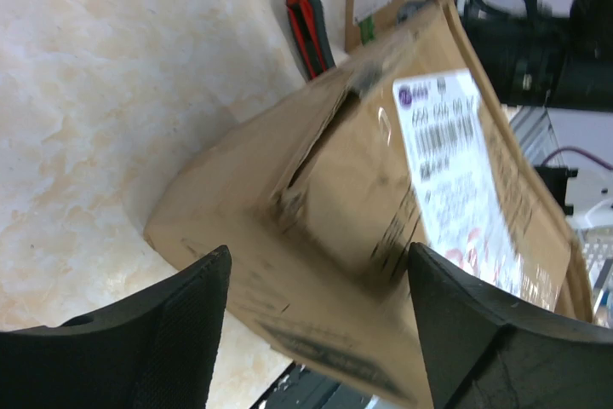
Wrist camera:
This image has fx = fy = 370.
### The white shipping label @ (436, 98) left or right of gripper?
right

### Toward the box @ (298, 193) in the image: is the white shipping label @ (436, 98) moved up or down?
down

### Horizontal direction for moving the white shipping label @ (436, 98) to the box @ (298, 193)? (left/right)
left

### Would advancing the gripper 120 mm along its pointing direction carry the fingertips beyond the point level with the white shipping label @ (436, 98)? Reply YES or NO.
YES

